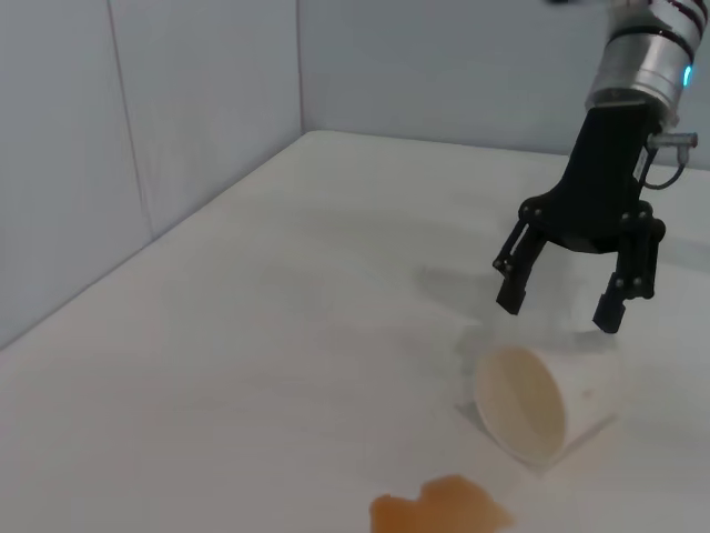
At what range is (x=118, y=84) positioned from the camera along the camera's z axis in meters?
0.599

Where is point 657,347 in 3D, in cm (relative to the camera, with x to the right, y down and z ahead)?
(23.8, 6.0, 52.5)

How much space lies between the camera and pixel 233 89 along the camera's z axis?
79.0 centimetres

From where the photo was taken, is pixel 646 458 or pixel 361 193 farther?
pixel 361 193

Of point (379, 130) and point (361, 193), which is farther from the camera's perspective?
point (379, 130)

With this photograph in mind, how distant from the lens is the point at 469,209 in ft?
2.460

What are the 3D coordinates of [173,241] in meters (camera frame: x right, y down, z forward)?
(-0.175, -0.028, 0.681)

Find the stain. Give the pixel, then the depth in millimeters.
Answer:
[438,512], 383 millimeters

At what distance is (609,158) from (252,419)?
0.964 ft

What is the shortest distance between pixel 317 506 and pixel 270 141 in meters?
0.607

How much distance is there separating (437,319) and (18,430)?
31.6cm

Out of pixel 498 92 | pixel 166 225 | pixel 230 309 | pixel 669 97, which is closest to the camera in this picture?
pixel 669 97

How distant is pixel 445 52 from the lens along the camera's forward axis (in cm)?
88.7

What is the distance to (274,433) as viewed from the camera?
43.9 cm

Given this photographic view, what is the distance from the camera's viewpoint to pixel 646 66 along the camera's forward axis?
469mm

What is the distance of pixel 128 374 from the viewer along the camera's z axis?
49.2 cm

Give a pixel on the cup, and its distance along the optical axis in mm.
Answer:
(521, 401), 427 mm

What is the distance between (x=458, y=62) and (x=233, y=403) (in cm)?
60.0

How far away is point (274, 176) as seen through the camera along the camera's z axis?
2.753ft
